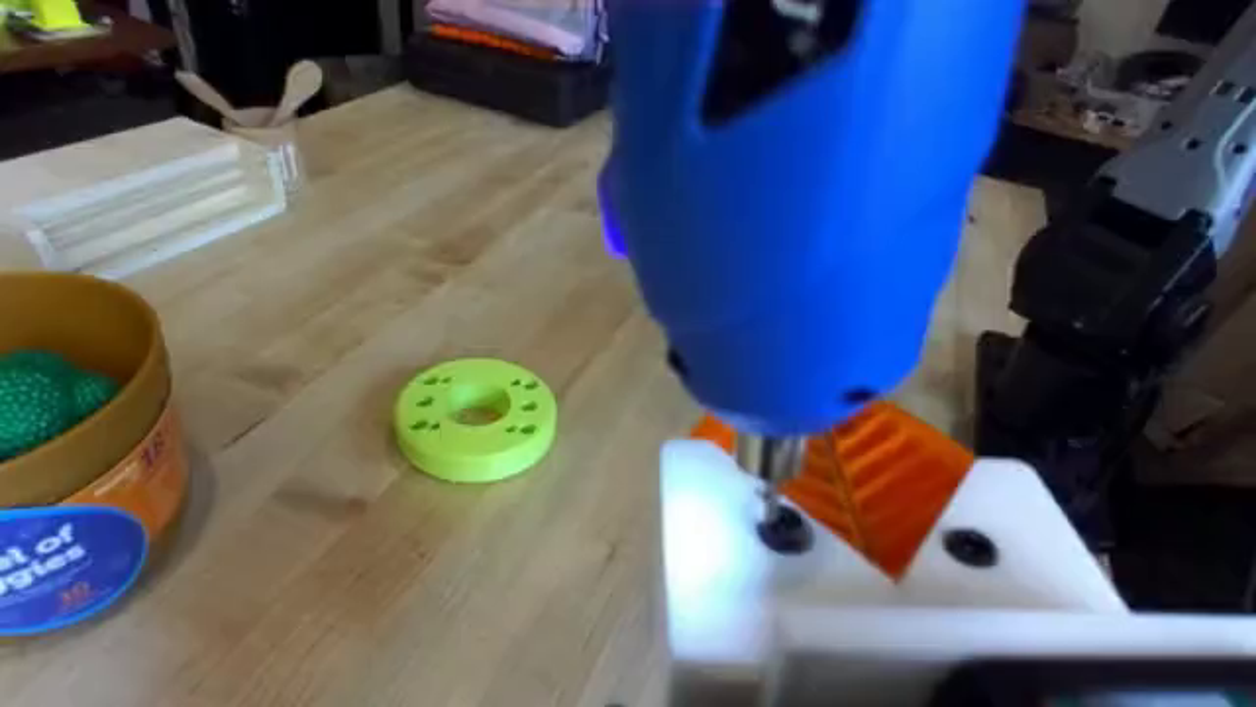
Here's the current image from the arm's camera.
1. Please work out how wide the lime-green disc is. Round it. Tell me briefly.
My estimate is 9cm.
